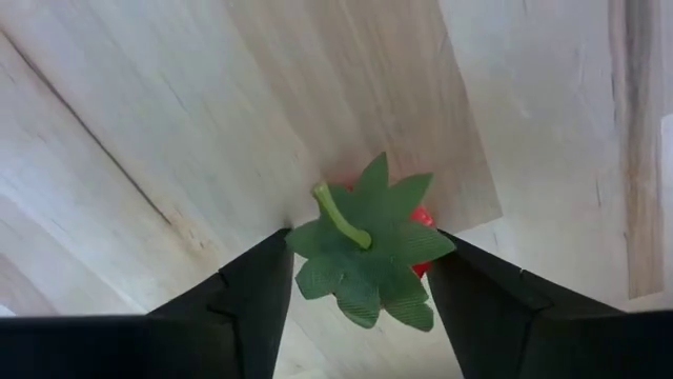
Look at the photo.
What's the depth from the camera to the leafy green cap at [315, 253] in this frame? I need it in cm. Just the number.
8.8
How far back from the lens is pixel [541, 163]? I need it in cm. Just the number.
9.5
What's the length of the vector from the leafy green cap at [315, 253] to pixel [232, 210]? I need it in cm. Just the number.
3.4
